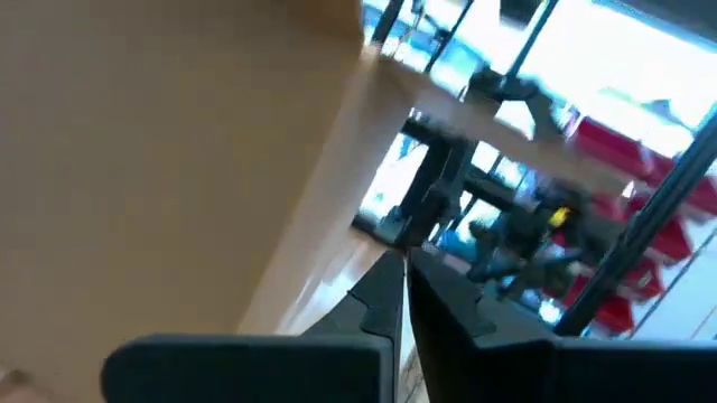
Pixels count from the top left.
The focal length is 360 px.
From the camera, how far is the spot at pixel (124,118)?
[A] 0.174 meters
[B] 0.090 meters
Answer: A
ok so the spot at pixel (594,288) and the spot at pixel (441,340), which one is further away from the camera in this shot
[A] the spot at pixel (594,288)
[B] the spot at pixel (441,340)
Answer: A
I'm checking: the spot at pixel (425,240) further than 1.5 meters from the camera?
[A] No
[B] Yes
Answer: A
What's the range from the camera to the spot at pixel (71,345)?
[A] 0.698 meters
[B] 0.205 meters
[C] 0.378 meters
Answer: B
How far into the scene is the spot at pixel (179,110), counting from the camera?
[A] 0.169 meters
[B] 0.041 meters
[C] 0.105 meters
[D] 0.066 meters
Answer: A
